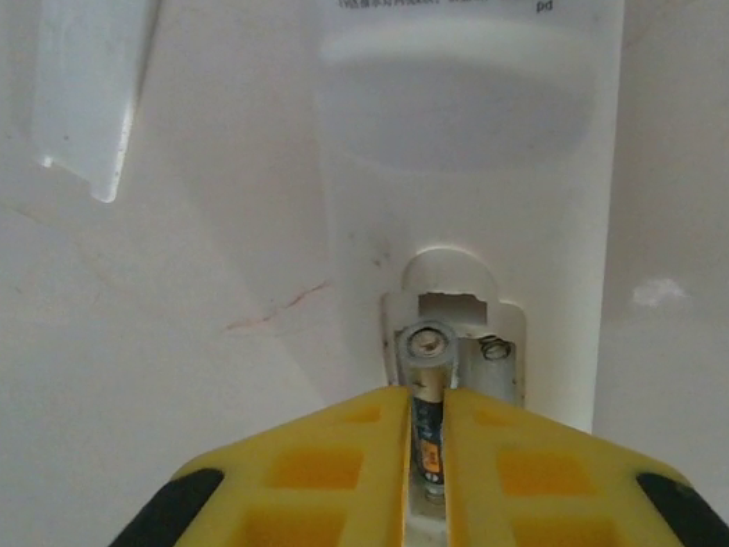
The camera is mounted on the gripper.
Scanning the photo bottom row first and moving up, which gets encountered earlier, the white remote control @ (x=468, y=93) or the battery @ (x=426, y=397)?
the battery

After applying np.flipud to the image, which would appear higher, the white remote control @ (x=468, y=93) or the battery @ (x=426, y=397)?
the battery

